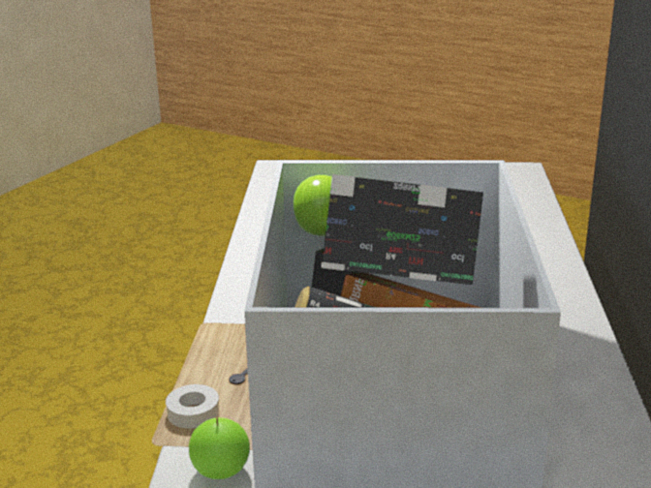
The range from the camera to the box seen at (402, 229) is 102 cm.
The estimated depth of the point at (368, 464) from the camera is 97 cm.
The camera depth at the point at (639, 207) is 153 cm.
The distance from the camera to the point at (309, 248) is 131 cm.
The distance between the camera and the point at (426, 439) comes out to 96 cm.
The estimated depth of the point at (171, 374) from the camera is 264 cm.
